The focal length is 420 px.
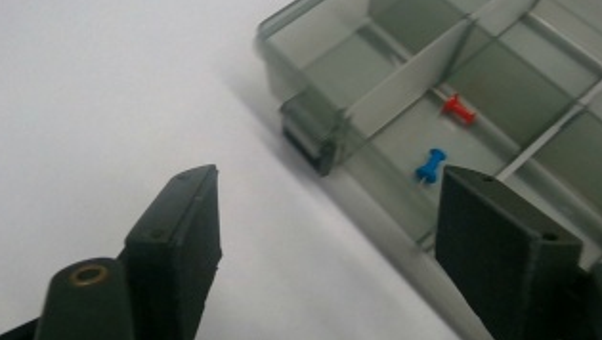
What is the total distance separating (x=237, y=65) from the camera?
19.8cm

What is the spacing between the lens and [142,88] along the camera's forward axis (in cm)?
19.4

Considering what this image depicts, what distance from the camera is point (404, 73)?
15.0 centimetres

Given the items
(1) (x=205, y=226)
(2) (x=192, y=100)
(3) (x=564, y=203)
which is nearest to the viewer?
(1) (x=205, y=226)

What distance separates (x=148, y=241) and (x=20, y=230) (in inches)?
5.43

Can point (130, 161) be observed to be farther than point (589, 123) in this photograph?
Yes

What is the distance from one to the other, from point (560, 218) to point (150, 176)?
6.67 inches

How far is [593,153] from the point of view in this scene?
14.8 cm

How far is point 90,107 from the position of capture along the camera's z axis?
7.48 inches

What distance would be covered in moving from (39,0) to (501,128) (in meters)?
0.237

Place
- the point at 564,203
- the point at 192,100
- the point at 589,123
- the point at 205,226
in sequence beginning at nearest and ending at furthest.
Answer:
the point at 205,226
the point at 589,123
the point at 564,203
the point at 192,100

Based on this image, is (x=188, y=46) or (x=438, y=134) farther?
(x=188, y=46)

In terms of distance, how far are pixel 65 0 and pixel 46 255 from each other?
5.30 inches

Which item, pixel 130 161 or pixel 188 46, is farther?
pixel 188 46

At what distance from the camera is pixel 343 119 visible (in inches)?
5.46

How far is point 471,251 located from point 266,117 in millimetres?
118

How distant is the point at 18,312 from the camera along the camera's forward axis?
0.510 ft

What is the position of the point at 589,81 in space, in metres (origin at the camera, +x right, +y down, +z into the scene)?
(0.130, -0.040, 0.191)

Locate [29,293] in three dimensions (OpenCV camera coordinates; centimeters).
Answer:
(-10.7, 4.9, 15.8)

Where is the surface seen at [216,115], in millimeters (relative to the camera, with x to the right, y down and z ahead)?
(-38, -25, 188)

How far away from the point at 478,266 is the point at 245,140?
0.119m

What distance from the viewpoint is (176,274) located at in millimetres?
68

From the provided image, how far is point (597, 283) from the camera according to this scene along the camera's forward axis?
0.214ft
